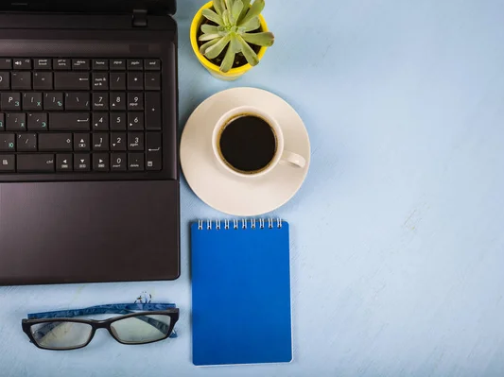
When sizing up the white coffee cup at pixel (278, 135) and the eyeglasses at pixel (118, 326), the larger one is the eyeglasses.
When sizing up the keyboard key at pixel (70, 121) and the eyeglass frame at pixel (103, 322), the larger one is the eyeglass frame.
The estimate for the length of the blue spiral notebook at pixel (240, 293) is 137 mm.
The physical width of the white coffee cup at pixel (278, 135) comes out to 62 mm.
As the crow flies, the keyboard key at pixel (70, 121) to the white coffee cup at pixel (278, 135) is 185 mm.
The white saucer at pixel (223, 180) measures 123 mm across.
